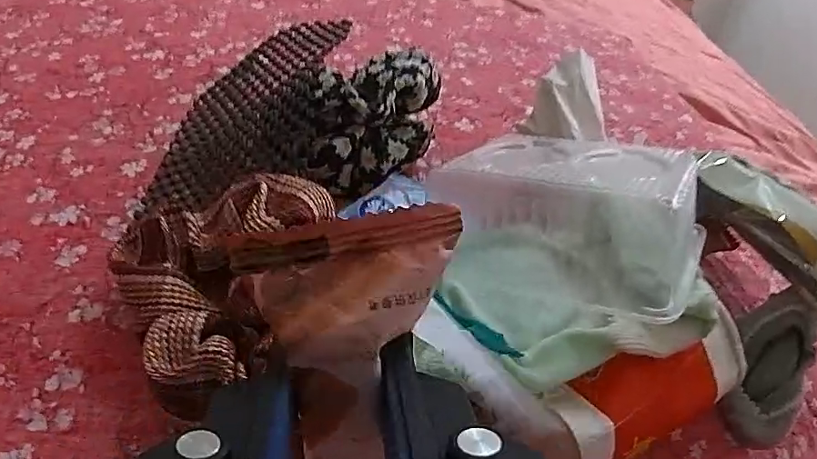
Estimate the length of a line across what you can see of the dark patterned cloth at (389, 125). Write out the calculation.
Actual size ≈ 5.3 cm
Edge pixels: (310, 116), (432, 130)
Size in the image = √((432 - 310)² + (130 - 116)²) = 123 px
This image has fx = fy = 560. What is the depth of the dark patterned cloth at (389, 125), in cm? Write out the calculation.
Depth = focal length · actual size / size in the image = 560 · 5.3 / 123 = 24.1 cm
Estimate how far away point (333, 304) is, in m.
0.101
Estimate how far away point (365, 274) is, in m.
0.103
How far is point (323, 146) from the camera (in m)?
0.223
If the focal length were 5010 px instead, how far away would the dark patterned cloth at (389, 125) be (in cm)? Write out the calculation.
Depth = focal length · actual size / size in the image = 5010 · 5.3 / 123 = 215.9 cm
